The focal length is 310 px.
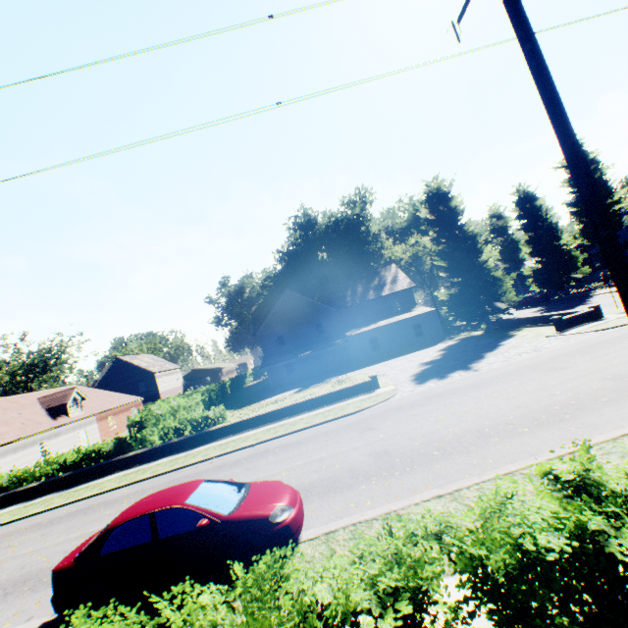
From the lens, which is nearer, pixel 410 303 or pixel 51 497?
pixel 51 497

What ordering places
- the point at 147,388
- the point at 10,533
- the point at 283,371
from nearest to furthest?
the point at 10,533, the point at 283,371, the point at 147,388

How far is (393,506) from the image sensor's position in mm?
6613

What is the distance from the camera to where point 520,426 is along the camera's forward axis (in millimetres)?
8703

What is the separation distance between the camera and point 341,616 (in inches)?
100

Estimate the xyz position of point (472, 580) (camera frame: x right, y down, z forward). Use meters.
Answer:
(1.34, 2.26, 2.66)

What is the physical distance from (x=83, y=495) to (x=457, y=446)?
56.9 feet

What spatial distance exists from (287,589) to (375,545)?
0.96 m

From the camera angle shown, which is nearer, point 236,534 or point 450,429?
point 236,534

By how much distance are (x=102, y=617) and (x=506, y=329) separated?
30600 millimetres

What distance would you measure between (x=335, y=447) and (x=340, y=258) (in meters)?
37.4

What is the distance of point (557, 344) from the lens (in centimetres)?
1633

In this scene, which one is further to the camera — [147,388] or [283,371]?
[147,388]

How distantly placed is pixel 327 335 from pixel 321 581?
36089 mm

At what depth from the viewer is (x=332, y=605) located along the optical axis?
101 inches

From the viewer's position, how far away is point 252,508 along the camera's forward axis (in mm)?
6309

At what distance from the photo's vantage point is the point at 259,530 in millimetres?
5992

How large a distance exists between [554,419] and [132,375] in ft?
193

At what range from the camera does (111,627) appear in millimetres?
3352

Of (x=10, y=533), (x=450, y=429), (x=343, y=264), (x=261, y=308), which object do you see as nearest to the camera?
(x=450, y=429)

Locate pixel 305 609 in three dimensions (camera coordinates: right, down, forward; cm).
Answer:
(-7, 258, 274)

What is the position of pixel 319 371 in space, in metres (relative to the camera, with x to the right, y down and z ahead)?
(0.67, 7.09, 38.78)

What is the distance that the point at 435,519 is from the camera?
11.0 ft
